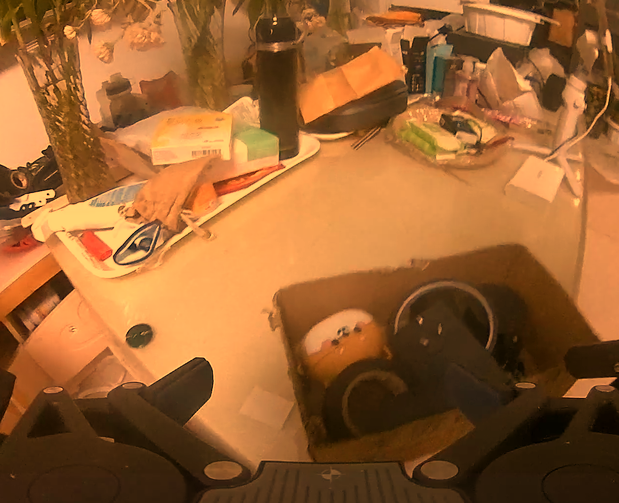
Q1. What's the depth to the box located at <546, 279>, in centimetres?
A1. Approximately 27.2 cm

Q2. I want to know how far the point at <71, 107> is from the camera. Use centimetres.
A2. Approximately 41.2 cm

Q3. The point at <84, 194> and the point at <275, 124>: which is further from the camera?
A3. The point at <275, 124>

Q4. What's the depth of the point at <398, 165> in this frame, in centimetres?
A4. Approximately 59.2 cm

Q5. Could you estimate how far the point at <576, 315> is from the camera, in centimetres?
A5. Approximately 23.3 cm

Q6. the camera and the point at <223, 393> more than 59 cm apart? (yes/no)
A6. No

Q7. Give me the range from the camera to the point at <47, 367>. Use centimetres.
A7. Approximately 64.0 cm

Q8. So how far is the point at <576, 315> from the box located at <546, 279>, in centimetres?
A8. Approximately 4.8 cm

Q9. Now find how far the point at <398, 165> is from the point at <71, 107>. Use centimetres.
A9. Approximately 52.7 cm

